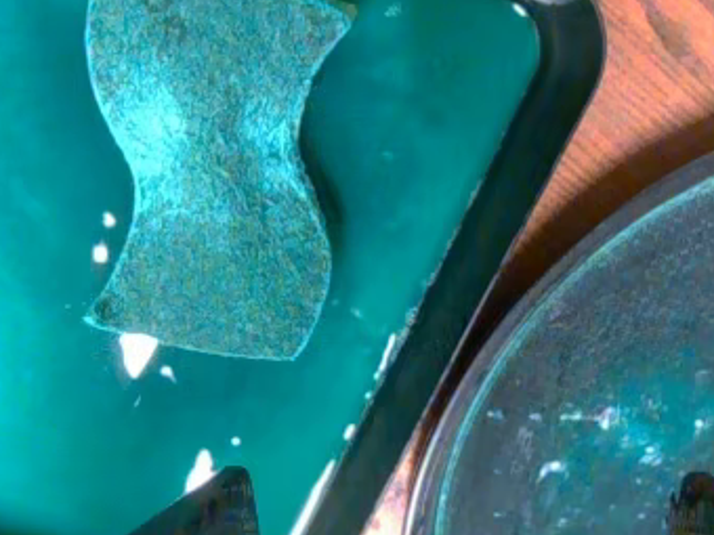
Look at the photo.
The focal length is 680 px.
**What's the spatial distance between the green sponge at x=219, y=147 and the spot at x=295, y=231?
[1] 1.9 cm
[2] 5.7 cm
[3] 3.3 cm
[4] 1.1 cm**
[3] 3.3 cm

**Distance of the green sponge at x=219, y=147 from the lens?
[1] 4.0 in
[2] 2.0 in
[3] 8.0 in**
[3] 8.0 in

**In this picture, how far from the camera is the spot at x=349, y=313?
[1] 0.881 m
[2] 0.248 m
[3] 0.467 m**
[2] 0.248 m

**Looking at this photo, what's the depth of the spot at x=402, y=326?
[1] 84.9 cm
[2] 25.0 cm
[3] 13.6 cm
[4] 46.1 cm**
[2] 25.0 cm

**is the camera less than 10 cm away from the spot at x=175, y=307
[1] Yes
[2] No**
[2] No

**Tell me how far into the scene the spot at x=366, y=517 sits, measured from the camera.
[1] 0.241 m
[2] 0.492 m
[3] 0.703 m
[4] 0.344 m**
[1] 0.241 m

